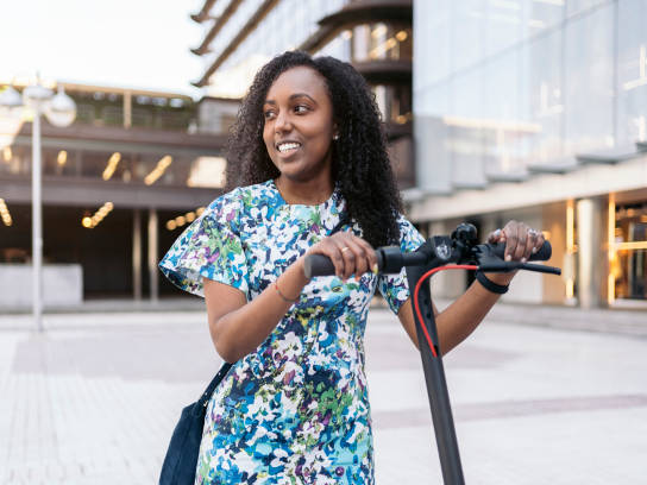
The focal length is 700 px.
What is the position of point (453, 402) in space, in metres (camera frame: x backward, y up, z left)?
(-7.91, -1.81, -1.47)

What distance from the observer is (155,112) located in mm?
29850

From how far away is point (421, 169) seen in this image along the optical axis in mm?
29325

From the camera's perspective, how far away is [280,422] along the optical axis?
1.65 m

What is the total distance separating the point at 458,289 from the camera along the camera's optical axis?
29.7 meters

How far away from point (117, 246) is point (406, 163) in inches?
702

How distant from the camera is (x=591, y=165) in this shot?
787 inches

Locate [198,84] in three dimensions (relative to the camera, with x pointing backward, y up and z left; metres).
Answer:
(-64.70, 14.62, 11.64)

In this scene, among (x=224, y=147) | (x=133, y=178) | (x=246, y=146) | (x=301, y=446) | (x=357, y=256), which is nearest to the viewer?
(x=357, y=256)

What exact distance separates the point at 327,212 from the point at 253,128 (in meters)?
0.34

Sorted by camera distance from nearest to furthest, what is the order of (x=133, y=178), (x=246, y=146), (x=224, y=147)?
(x=246, y=146), (x=224, y=147), (x=133, y=178)

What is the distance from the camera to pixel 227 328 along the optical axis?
1.51m

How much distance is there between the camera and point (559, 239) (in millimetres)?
24272

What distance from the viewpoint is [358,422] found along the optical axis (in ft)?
5.72

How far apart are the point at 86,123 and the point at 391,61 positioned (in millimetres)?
13233

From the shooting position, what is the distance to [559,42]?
21.2 m

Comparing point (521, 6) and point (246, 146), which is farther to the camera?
point (521, 6)

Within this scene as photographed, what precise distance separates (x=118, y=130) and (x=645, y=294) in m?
20.1

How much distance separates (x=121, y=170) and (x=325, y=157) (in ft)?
89.3

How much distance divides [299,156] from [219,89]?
5457 cm

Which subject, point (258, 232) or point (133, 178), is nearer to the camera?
point (258, 232)

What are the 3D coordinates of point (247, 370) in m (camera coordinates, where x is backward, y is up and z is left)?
(-1.66, -0.30, 0.18)

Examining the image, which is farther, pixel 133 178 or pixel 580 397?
pixel 133 178
